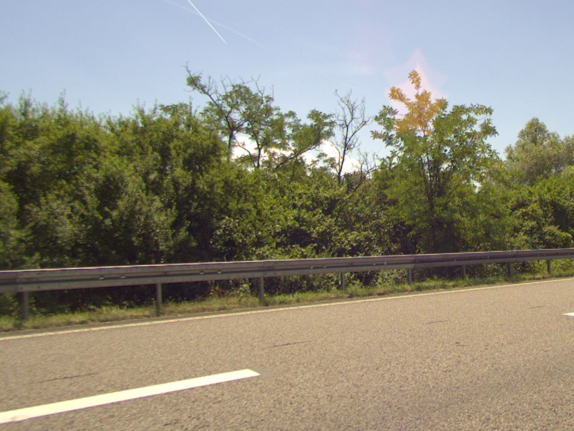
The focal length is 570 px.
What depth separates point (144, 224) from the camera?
1237 centimetres

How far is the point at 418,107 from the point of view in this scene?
18953mm

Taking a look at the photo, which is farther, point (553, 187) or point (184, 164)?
point (553, 187)

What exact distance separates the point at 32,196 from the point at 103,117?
3.31 meters

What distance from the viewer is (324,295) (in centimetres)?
1162

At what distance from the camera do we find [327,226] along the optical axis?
616 inches

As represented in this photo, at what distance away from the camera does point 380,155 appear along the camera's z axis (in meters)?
20.0

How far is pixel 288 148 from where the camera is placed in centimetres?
2635

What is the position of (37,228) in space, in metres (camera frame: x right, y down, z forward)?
(-4.78, 0.24, 12.07)

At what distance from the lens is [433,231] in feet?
55.2

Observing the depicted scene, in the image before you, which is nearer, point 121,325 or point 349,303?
point 121,325

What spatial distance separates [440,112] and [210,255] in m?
10.4

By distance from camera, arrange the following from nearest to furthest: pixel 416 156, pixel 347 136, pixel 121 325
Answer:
pixel 121 325
pixel 416 156
pixel 347 136

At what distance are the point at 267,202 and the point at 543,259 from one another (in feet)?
31.8

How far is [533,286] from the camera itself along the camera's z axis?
13.0 meters

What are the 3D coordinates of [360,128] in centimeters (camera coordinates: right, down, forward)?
(269, -305, 2065)

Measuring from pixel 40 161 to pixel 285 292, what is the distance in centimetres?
576

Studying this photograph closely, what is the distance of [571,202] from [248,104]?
14535 mm

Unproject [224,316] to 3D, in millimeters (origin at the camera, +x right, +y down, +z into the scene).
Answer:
(-969, 1550, 9323)

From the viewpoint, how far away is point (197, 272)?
1046 centimetres

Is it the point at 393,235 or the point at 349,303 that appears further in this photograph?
the point at 393,235

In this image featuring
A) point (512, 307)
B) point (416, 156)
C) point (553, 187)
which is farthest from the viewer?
point (553, 187)

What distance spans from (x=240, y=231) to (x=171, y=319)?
496 centimetres
